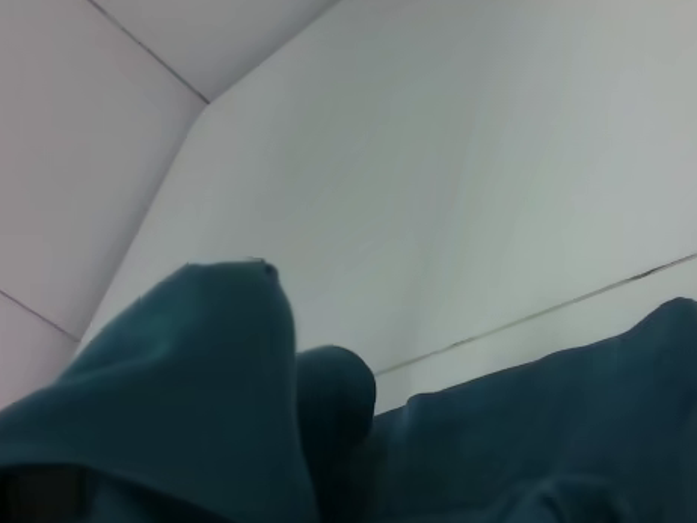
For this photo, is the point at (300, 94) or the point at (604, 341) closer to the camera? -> the point at (604, 341)
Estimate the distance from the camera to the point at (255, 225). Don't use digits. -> eighty-three centimetres
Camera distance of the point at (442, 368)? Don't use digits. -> forty-seven centimetres
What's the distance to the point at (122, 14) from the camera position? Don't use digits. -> one hundred sixteen centimetres
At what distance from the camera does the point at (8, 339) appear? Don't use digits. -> ninety-nine centimetres
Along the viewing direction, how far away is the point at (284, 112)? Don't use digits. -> ninety-seven centimetres
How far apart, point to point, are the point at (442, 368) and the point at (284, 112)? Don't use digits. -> fifty-five centimetres
